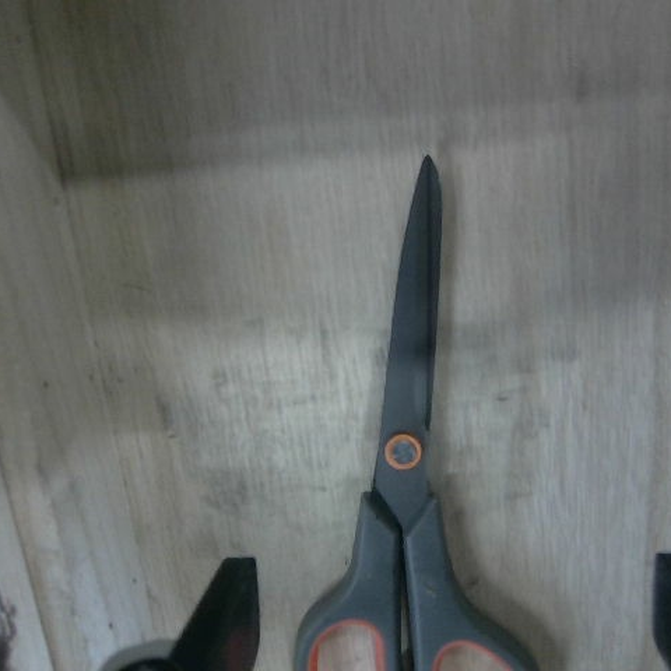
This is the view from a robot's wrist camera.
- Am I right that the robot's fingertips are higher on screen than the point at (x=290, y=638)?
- Yes.
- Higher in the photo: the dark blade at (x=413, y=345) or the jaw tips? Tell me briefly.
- The dark blade at (x=413, y=345) is higher in the photo.
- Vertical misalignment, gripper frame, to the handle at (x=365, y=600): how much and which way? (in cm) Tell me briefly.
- Around 2.6 cm down, I think.
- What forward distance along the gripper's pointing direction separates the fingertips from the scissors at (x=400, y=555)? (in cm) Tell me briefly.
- Close to 3.4 cm.
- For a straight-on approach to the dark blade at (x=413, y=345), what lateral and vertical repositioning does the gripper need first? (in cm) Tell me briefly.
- 0.9 cm to the left and 5.3 cm up.
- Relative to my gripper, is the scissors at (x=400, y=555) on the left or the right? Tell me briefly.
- Left, judging by the image.
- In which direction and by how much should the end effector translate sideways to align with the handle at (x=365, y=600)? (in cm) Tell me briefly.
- 2.4 cm to the left, roughly.
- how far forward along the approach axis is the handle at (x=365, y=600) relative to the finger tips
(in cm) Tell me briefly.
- Looks like 3.3 cm.
